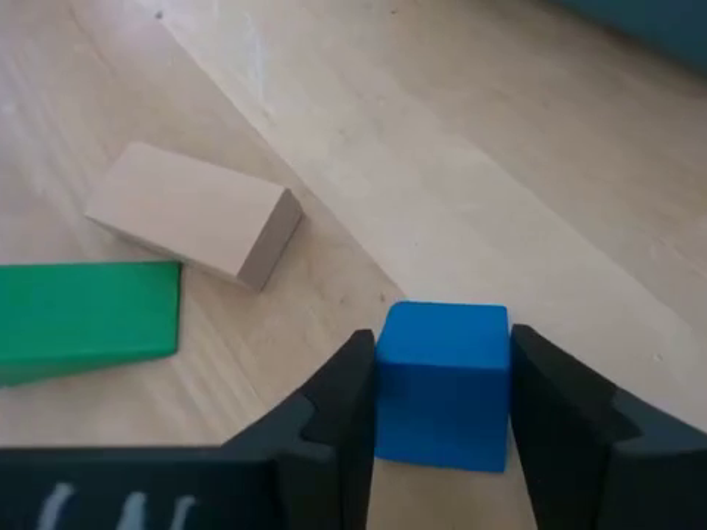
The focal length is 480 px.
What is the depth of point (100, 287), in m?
0.135
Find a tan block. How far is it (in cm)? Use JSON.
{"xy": [193, 214], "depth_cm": 13.7}
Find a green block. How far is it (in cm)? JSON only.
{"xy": [55, 324], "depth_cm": 12.9}
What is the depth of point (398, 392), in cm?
10.3
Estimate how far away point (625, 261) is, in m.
0.122
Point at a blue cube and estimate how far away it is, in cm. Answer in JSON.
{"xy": [442, 384], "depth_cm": 10.0}
